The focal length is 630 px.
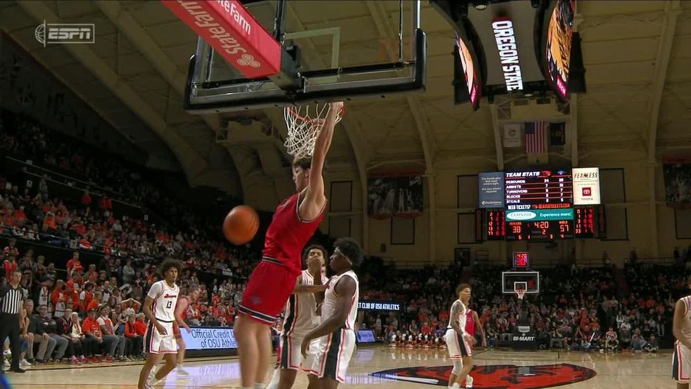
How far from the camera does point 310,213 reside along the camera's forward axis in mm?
4051

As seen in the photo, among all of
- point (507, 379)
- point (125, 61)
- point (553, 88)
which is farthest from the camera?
point (125, 61)

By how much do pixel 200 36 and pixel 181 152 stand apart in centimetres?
2452

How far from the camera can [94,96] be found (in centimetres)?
2570

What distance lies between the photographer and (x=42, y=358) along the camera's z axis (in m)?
11.8

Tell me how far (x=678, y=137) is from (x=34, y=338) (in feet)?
84.9

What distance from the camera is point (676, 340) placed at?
6207 mm

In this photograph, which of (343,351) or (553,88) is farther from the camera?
(553,88)

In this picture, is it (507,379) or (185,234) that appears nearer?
(507,379)

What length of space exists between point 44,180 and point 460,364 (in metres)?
15.2

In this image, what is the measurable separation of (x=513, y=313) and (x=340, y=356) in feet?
71.7

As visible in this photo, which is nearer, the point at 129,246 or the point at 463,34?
the point at 463,34

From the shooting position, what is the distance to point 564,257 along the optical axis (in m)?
29.2

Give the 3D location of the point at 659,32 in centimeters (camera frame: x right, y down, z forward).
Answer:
(1026, -530, 2069)

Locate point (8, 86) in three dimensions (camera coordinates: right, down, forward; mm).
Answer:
(-11845, -3803, 22203)

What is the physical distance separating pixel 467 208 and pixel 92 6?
18424 mm

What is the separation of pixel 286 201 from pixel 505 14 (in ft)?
16.6

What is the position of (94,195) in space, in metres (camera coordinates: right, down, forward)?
(-8.79, 0.02, 22.14)

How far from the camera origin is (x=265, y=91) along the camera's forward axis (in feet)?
19.9

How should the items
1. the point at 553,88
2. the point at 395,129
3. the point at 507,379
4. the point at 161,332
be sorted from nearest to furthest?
the point at 161,332 < the point at 553,88 < the point at 507,379 < the point at 395,129

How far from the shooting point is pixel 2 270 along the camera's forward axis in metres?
12.5

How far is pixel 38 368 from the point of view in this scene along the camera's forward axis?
11.0 metres

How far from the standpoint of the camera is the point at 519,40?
890 centimetres
